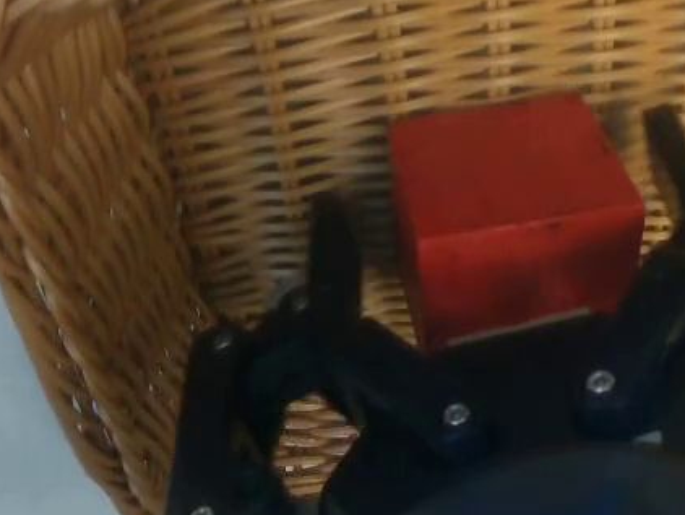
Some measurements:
<question>How much distance lies between the point at x=17, y=181 and the smooth red cube block near x=512, y=216, point to point? Measure in centimeters. Format: JSON</question>
<answer>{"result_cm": 10.1}</answer>
<question>distance from camera to the smooth red cube block near x=512, y=216? Measure in centimeters. Format: JSON</question>
<answer>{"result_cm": 21.0}</answer>
<question>Estimate the camera's range to the point at x=17, y=181. Measure in centimeters. Format: JSON</question>
<answer>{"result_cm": 19.6}</answer>
